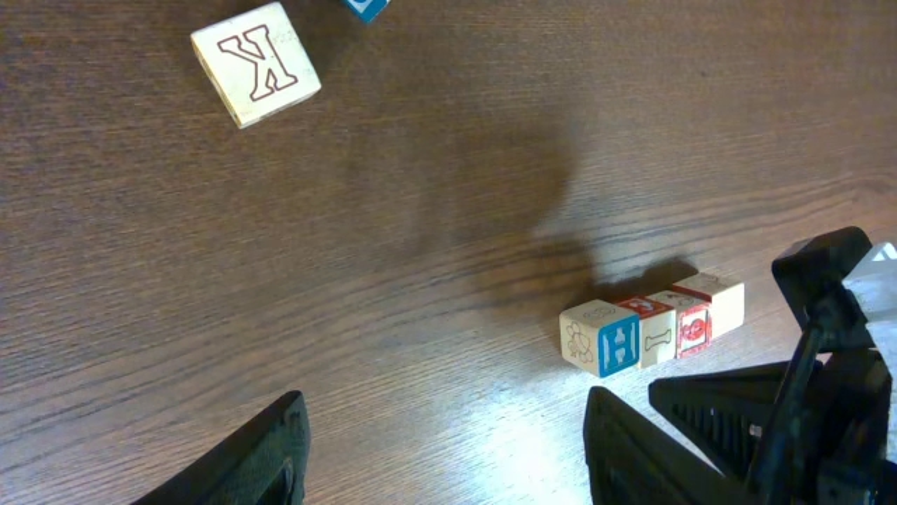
**How far is the pale block at (x=718, y=289) from the bird cube at (x=599, y=324) in mm? Reply in plain English.**
Approximately 97 mm.

**Would you mind estimating how wide the bird cube at (x=599, y=324) is in mm? Reply in plain English.**
Probably around 41 mm.

**Depth reading at the bird cube at (x=599, y=324) in mm? Reply in plain English.**
The camera is 243 mm from the bird cube at (x=599, y=324).

